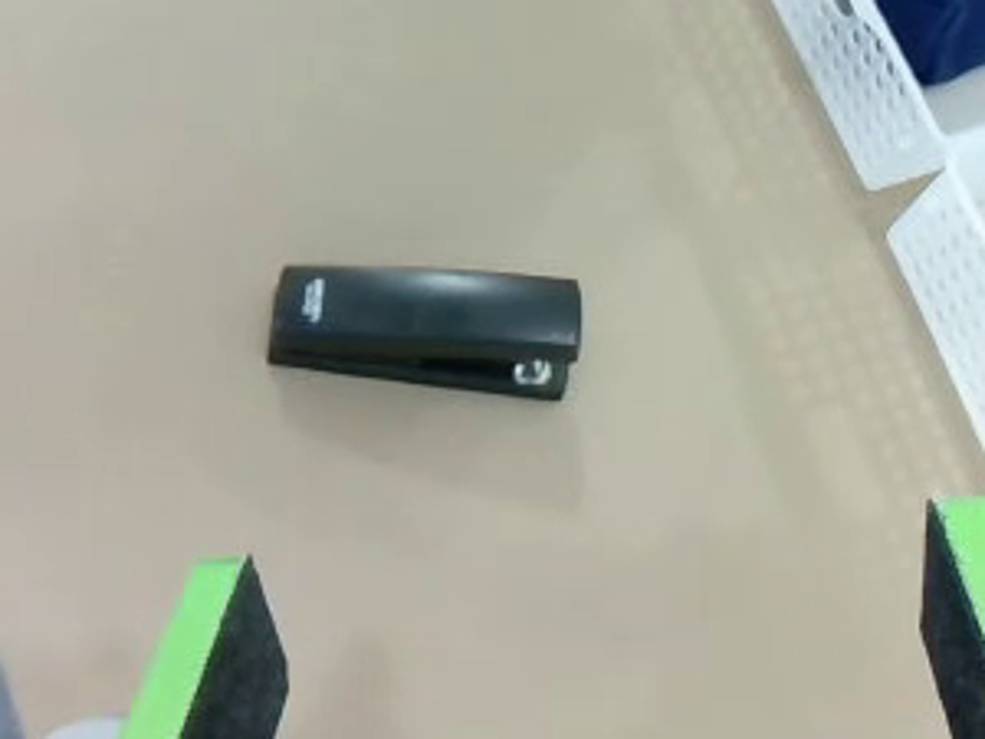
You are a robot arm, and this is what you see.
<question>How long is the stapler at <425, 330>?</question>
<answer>It comes to about 112 mm.</answer>
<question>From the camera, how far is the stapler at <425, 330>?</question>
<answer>That's 427 mm.</answer>
